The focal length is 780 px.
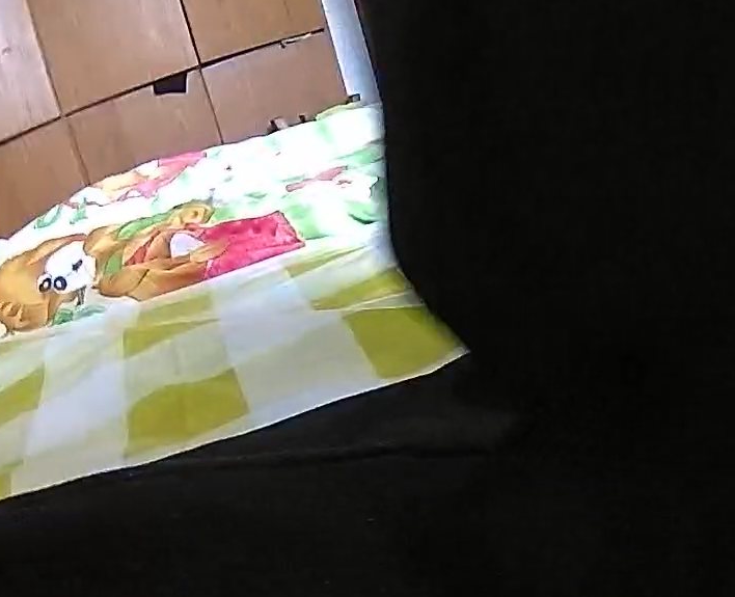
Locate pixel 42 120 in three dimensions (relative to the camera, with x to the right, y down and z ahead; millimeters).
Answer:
(-945, -559, 2112)

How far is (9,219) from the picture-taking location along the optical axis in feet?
7.04

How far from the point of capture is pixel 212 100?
2.25m

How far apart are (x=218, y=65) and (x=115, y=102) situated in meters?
0.32

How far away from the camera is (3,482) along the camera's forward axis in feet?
1.04

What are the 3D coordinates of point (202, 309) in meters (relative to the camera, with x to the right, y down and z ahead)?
(-0.112, 0.006, 0.523)

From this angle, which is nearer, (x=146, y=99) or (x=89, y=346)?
(x=89, y=346)

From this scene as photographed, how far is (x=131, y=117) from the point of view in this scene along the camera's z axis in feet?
7.18

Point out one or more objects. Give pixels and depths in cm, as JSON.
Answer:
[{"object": "bed", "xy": [195, 392], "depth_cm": 34.0}]

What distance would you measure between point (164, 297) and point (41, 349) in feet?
0.46

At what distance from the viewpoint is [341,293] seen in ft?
1.53

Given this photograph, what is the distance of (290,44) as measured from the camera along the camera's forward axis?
2283 millimetres

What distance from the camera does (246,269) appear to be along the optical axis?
23.34 inches

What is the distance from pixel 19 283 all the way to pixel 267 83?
1.66 m

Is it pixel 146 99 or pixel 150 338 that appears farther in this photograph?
pixel 146 99

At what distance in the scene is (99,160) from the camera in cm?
218.7

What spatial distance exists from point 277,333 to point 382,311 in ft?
0.17
